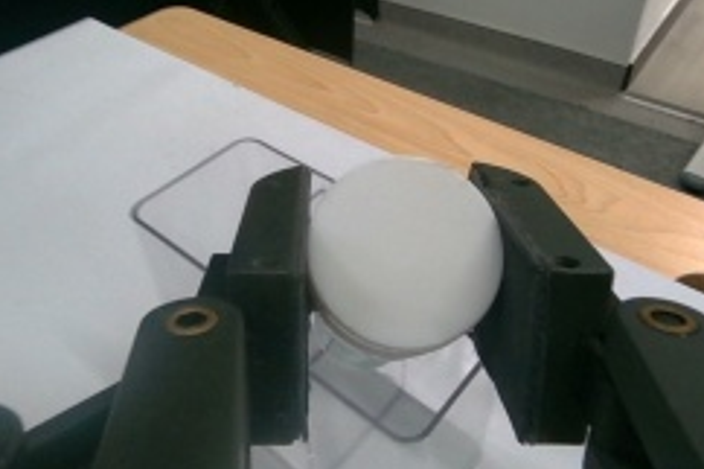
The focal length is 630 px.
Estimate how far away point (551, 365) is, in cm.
7.6
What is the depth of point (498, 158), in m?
0.442
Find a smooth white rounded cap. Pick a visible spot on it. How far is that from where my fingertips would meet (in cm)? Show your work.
Where the fingertips would meet: at (383, 220), depth ≈ 11.2 cm
Smooth white rounded cap: at (405, 237), depth ≈ 8.9 cm
Forward = object depth - fingertip depth = 8.9 - 11.2 = -2.3 cm
Right of the fingertips ≈ 0.1 cm
Down from the fingertips ≈ 0.1 cm
Distance = sqrt(forward^2 + right^2 + down^2) = sqrt((-2.3)^2 + 0.1^2 + 0.1^2) = 2.3 cm
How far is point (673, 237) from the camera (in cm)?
37.6
